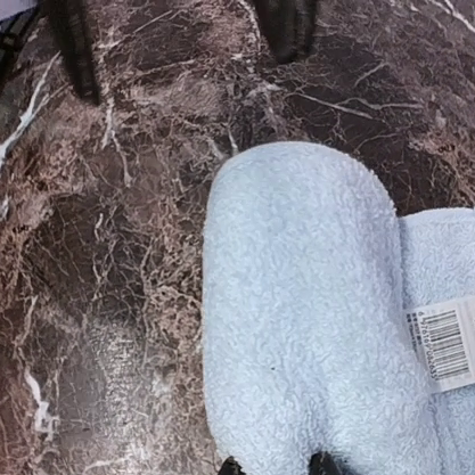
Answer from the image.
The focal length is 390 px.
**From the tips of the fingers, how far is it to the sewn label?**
Approx. 7.9 centimetres.

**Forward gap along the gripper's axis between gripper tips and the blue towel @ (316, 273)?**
Approx. 2.5 centimetres.

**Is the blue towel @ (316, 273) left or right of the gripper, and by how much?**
0.9 centimetres right.

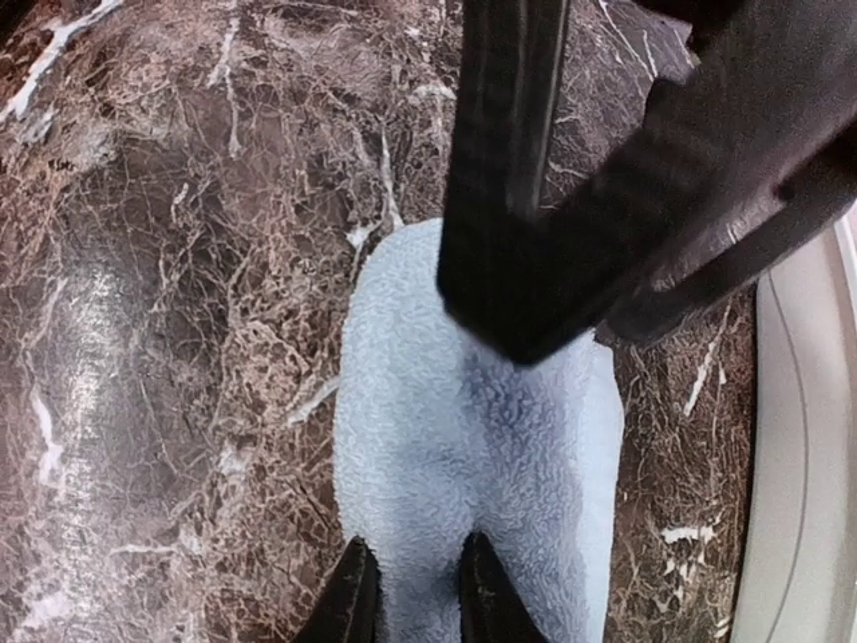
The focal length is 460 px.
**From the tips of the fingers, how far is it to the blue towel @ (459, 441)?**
Approx. 2.8 centimetres.

